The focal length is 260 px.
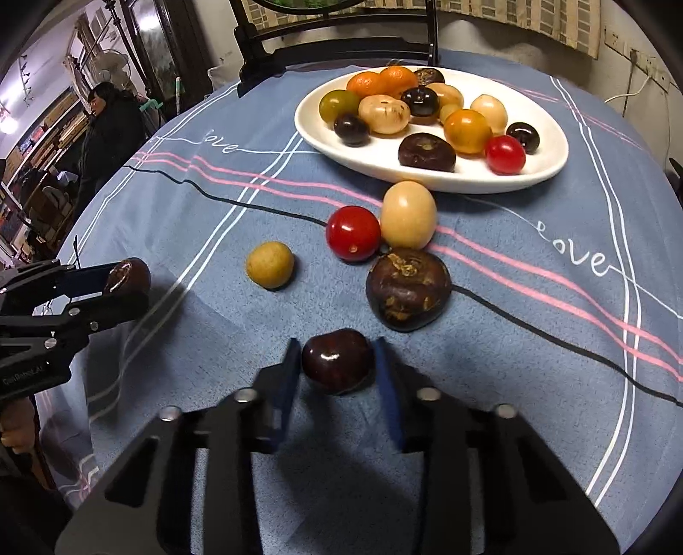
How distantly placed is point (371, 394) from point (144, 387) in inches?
5.77

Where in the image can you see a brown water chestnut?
[408, 289]

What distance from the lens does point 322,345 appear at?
0.363ft

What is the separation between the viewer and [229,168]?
0.236 metres

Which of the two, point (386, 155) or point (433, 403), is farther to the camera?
point (386, 155)

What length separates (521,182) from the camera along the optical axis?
120mm

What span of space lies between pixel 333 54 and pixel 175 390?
50.8cm

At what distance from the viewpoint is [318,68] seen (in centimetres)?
37.2

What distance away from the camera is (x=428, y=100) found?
0.182 m

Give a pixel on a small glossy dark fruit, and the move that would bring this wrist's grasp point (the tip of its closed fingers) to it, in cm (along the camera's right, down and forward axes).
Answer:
(337, 360), offset (-0.1, -0.2, -2.3)

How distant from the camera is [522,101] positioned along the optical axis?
0.598 feet

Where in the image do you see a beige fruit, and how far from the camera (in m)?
(408, 214), 0.128 m

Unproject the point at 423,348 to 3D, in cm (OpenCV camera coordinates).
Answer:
(4.2, 3.4, 12.0)

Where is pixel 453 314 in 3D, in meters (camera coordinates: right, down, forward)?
(0.059, 0.018, 0.125)

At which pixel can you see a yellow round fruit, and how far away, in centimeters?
(269, 264), 14.2 centimeters

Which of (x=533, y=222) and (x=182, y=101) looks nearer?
(x=533, y=222)

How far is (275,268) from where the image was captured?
14.2cm

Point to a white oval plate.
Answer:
(551, 164)

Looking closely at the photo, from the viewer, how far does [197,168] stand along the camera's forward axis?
0.240 m

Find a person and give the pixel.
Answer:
[106,127]

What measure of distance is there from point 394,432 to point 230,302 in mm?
127

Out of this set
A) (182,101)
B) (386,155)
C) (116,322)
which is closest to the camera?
(116,322)

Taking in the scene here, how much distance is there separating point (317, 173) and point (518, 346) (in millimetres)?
187
